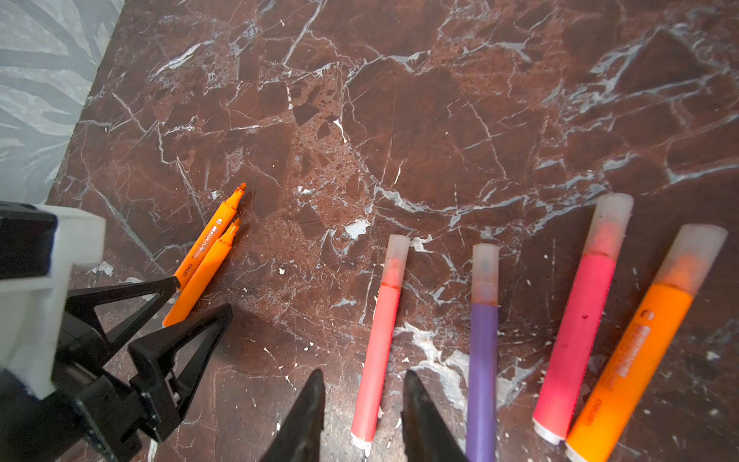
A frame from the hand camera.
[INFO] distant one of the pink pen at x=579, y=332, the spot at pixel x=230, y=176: the spot at pixel x=230, y=176
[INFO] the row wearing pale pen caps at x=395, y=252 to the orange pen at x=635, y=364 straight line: 13.5 cm
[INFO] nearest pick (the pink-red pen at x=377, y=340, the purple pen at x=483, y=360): the purple pen
